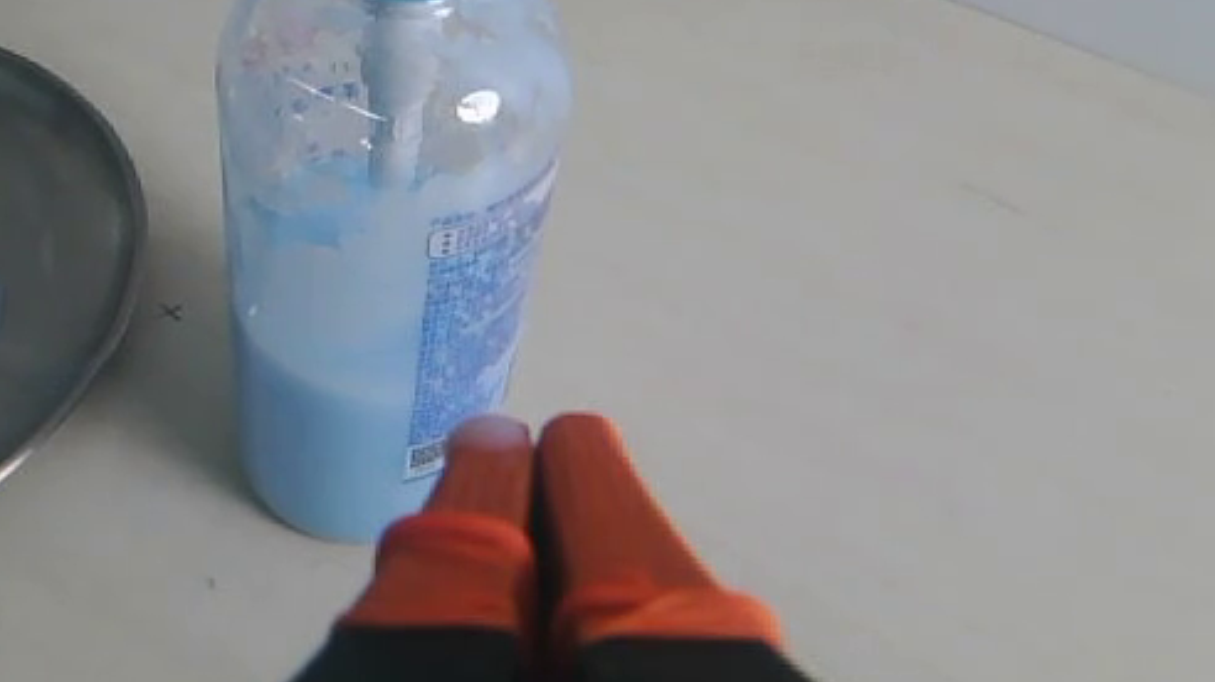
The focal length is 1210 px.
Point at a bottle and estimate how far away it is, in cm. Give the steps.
Pixel: (393, 90)
Endpoints: (218, 84), (569, 84)
Size in pixels = 569 - 218 = 351 px
Real size ≈ 8.2 cm
Distance from the camera = focal length × real size / size in pixels = 1210 × 8.2 / 351 = 28.3 cm
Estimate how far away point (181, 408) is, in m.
0.405
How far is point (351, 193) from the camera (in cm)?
27.0
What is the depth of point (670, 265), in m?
0.476
